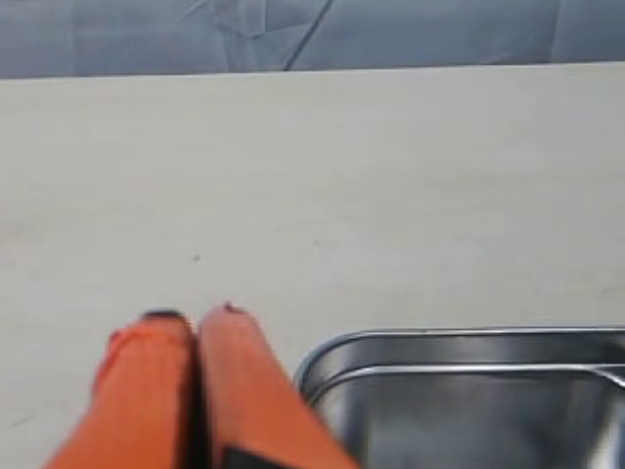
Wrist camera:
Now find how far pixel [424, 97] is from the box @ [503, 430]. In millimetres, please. approx 340 mm
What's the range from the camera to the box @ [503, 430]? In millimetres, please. Approximately 379 mm.
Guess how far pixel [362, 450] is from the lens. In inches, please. It's about 14.7 in away.
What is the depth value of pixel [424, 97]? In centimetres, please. I'd estimate 67.7 cm.
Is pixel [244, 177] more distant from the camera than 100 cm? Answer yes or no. No
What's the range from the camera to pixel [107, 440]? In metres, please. About 0.087 m from the camera.
